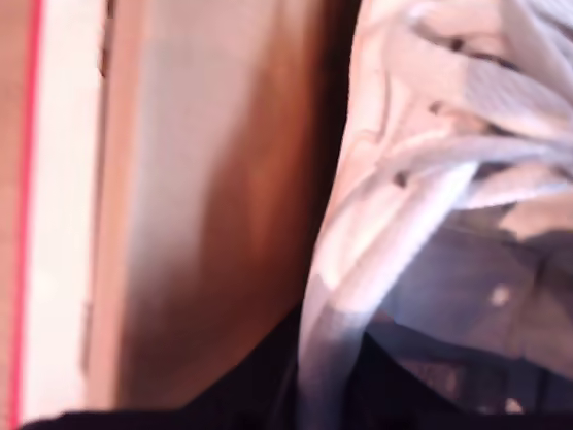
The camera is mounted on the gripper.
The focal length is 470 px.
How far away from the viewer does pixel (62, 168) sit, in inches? Roughly 11.3 in.
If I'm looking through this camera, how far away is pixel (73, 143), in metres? Roughly 0.288 m.
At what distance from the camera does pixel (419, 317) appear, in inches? Roughly 6.3 in.
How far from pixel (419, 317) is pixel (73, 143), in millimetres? Roughly 228 mm.
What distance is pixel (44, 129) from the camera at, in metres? Roughly 0.284 m.
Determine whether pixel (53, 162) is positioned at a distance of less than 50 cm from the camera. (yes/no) Yes.
